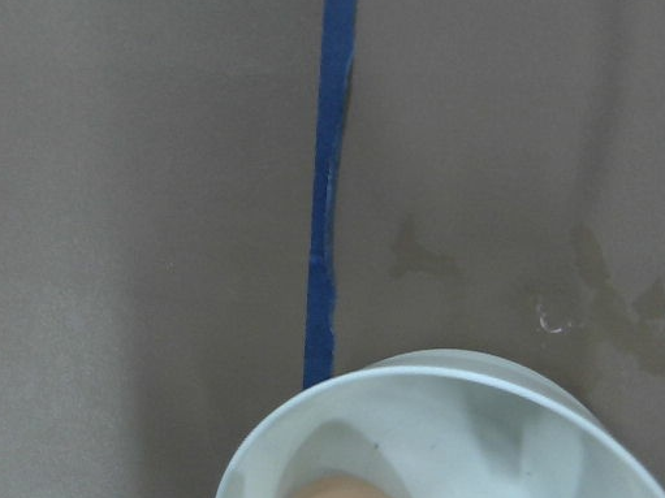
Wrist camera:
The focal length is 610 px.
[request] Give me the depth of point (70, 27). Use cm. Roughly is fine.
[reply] 20 cm
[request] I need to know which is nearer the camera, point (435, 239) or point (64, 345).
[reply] Point (435, 239)
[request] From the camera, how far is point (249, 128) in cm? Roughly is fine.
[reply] 19 cm
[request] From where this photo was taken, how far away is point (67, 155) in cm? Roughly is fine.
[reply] 21 cm
